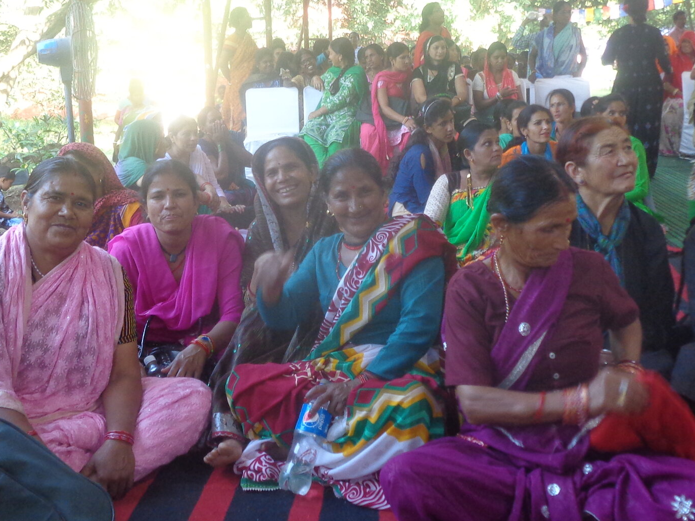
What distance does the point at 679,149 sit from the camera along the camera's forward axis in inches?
407

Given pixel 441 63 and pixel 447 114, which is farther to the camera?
pixel 441 63

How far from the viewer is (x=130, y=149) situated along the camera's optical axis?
5.43 m

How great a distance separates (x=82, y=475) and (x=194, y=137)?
3078 millimetres

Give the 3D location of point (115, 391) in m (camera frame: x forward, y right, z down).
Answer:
(2.67, -0.71, 0.40)

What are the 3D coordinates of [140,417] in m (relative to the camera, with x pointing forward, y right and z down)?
(2.70, -0.64, 0.48)

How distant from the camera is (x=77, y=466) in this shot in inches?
99.7

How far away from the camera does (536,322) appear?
2141mm

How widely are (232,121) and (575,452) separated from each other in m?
6.67

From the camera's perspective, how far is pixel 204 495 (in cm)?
262

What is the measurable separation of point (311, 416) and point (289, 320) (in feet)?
1.49

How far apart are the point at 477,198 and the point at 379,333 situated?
47.5 inches

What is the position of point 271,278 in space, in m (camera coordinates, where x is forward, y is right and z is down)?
(2.82, -0.25, 0.06)

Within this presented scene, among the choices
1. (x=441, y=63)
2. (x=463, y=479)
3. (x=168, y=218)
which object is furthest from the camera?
(x=441, y=63)

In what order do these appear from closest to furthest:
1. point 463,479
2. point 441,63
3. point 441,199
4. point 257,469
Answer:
point 463,479 → point 257,469 → point 441,199 → point 441,63

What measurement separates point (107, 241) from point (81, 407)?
130 cm

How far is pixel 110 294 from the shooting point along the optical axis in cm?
267

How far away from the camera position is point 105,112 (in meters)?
15.9

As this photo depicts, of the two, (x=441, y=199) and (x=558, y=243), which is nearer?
(x=558, y=243)

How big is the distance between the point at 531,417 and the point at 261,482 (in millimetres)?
928

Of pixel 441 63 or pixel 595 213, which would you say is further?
pixel 441 63

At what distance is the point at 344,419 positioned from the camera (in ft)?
8.38

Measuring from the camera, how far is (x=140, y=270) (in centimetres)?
326
